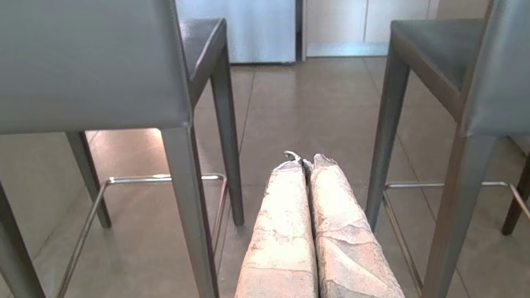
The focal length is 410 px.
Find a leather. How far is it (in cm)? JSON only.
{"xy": [436, 44], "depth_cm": 70.5}
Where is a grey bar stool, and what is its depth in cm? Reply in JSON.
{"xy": [30, 47], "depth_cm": 48.2}
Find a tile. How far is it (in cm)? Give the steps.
Pixel: (322, 82)
Edge pixels: (254, 84), (372, 82)
Size in the image = sqrt((372 - 254)^2 + (84 - 82)^2) = 118 px
Physical size: about 59.9 cm
Depth = focal length * physical size / size in the image = 410 * 59.9 / 118 = 208.1 cm
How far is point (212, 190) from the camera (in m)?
1.362
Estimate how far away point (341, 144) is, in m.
1.590
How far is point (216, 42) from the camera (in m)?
0.777
